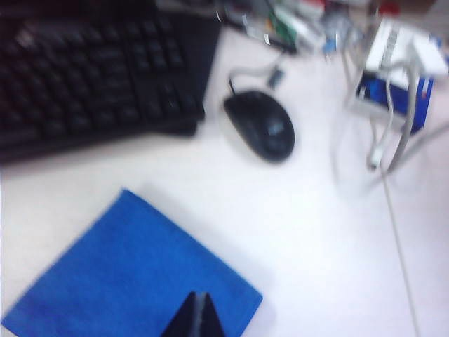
> With the least rotation, the arm should get the rag off the edge of the image. Should the camera yaw right or left?
right
> Pulling the rag to centre it in the picture: is the trailing edge its right or left side?
left
> Of the two upright gridlines in a rule-of-thirds overlay, which one, left or right, is more distant from the black keyboard at (92, 70)?
right
> If you rotated this photo by 180 degrees, would the rag be the lower of the two, compared with the black mouse?
no
> For a loop over y counting down from height-1 in top-left-origin pixel coordinates, which is reached first, the rag or the black mouse?
the rag
